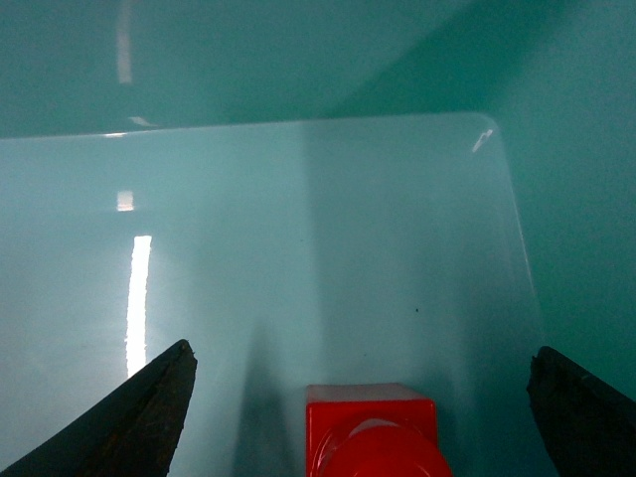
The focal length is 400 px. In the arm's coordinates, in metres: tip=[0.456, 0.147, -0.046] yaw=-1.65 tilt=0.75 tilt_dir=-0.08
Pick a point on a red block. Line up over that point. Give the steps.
Red block: at (370, 430)
Spot straight below the gripper: (351, 338)
Error right in the image: about 0.000 m
Error up in the image: about -0.018 m
Image right, in the arm's axes = (cos(yaw), sin(yaw)) = (cos(-1.65), sin(-1.65)) = (-0.079, -0.997)
Image up, in the arm's axes = (-sin(yaw), cos(yaw)) = (0.997, -0.079)
Move = error right * image right + error up * image up = 0.000 * (-0.079, -0.997) + (-0.018) * (0.997, -0.079) = (-0.018, 0.001) m
Goal = tip + move = (0.456, 0.147) + (-0.018, 0.001) = (0.438, 0.148) m
Length of the move = sqrt((-0.018)^2 + 0.001^2) = 0.018 m
Lined up already (within 0.02 m)? 0.018 < 0.02, so yes
